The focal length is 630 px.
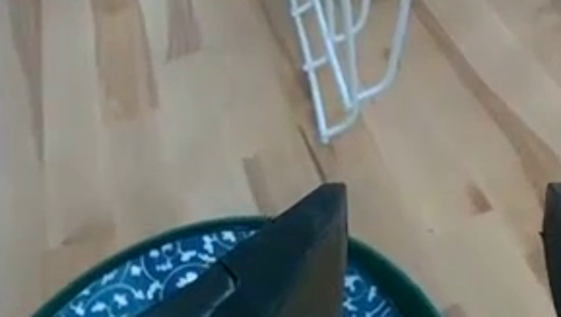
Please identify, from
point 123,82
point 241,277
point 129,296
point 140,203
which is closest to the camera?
point 241,277

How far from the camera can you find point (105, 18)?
1.938 ft

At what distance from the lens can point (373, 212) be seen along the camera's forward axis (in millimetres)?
389

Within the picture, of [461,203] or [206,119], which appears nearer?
[461,203]

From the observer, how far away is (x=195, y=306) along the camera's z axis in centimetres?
7.0

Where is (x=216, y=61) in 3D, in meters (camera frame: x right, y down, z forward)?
(-0.048, -0.077, 0.517)

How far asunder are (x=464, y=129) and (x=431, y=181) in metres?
0.047

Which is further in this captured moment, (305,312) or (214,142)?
(214,142)

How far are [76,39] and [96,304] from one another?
0.286 meters

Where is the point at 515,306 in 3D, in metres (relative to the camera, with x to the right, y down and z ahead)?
(0.125, 0.079, 0.328)

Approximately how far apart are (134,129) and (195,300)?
433mm

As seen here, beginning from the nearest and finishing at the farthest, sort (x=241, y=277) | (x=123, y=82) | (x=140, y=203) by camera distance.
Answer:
(x=241, y=277)
(x=140, y=203)
(x=123, y=82)

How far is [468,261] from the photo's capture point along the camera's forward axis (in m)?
0.352

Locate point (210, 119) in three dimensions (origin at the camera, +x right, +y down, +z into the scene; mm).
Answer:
(-48, -29, 478)

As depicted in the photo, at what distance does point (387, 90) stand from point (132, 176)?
7.26 inches

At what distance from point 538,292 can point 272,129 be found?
21.2cm

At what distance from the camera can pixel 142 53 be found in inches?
21.55

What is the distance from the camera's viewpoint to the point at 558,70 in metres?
0.419

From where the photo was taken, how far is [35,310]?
0.415 meters

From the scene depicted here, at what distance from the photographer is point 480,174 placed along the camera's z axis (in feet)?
1.265

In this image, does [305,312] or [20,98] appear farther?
[20,98]

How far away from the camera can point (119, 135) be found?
492mm

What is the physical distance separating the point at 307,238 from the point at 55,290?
14.47 inches
